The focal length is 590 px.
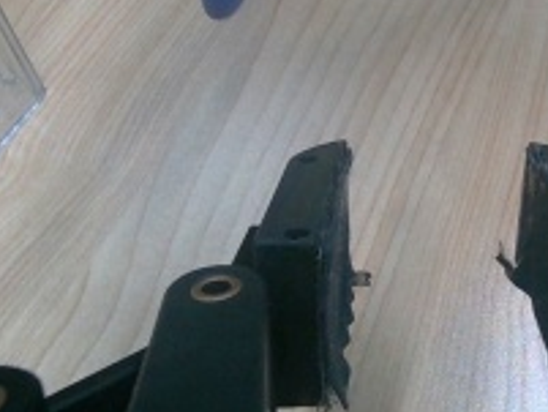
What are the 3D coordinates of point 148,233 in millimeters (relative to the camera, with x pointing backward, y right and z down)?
(-179, -35, 8)

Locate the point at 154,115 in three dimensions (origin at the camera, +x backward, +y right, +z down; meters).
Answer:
(-0.200, -0.038, -0.029)

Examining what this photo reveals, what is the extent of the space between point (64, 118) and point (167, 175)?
0.138 feet

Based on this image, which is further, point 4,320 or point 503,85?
point 503,85

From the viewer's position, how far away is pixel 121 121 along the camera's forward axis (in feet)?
0.657

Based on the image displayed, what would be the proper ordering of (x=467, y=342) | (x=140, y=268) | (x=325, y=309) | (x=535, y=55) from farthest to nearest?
(x=535, y=55), (x=140, y=268), (x=467, y=342), (x=325, y=309)

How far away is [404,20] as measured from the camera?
21.1 centimetres

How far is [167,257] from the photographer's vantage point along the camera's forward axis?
0.175m

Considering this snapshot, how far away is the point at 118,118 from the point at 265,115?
4.7 centimetres

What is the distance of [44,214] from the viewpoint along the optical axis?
0.610 feet

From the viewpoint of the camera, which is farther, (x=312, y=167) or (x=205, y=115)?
(x=205, y=115)

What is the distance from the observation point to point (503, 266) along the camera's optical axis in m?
0.161

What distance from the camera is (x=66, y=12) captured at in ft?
0.746

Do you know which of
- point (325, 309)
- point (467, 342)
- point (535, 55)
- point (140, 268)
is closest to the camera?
point (325, 309)

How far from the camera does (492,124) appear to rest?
185 millimetres

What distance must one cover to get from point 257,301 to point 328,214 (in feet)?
0.058

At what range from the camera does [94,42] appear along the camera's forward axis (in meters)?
0.218

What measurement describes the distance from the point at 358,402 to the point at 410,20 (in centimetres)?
13.6

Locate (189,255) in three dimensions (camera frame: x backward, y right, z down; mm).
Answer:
(-174, -23, 14)

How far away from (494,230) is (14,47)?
0.152 metres

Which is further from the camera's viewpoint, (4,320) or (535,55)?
(535,55)

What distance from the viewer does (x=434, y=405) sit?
5.76 inches

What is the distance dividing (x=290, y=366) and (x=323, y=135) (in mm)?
119
